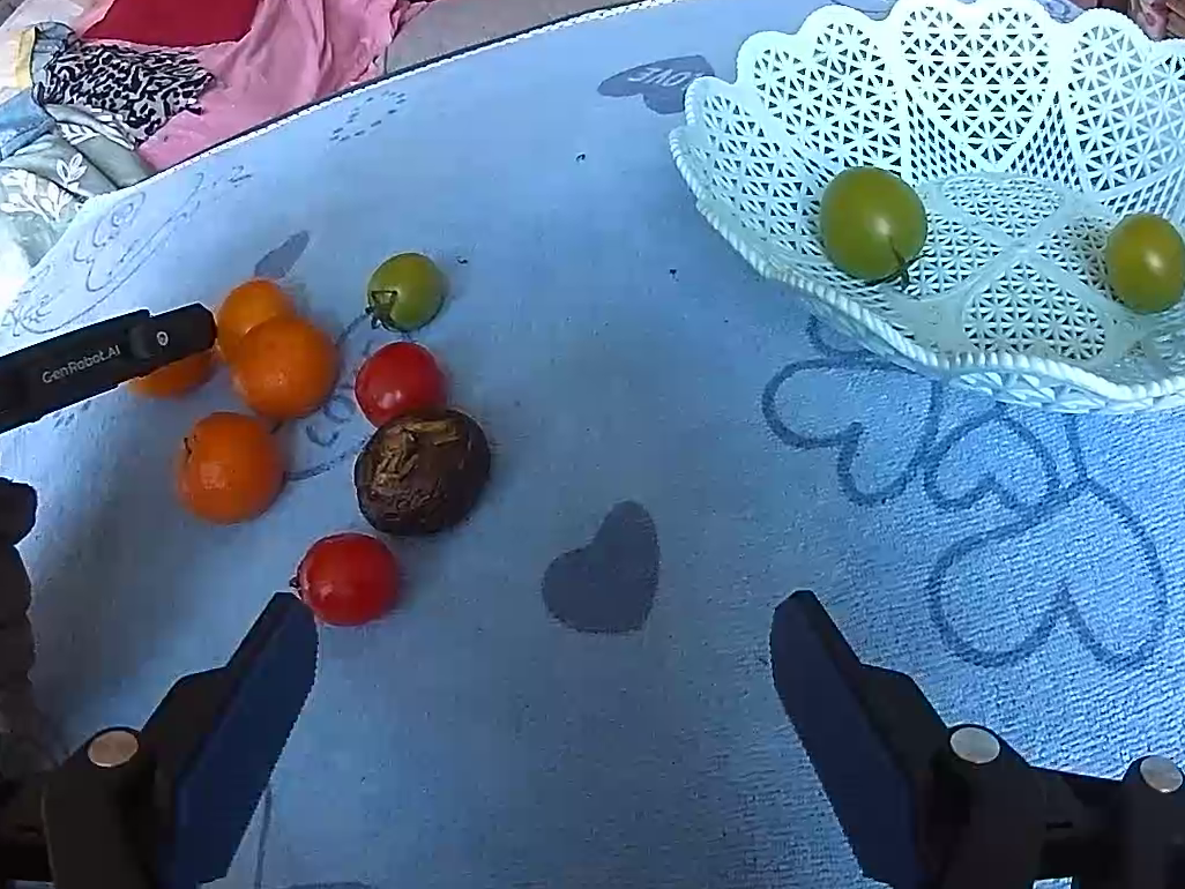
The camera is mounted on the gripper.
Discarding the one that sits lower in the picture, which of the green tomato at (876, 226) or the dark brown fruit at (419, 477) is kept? the green tomato
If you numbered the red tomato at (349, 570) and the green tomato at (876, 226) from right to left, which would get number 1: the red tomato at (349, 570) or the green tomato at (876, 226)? the green tomato
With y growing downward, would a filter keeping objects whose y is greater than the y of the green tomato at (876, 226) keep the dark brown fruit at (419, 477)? yes
